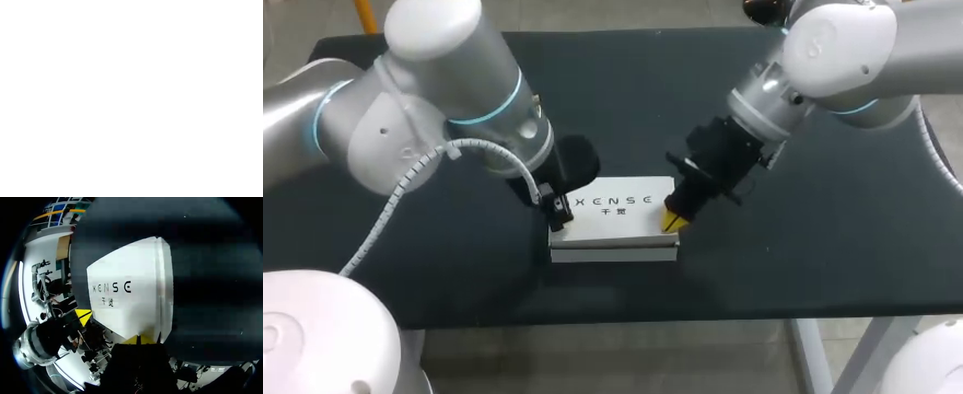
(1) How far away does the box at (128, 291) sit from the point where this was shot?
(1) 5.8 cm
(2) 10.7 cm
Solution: (2) 10.7 cm
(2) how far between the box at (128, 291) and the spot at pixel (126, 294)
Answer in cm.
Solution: 0.4 cm.
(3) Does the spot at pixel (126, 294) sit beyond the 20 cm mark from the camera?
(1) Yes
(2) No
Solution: (2) No
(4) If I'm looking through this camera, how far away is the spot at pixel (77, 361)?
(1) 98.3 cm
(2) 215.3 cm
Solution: (2) 215.3 cm
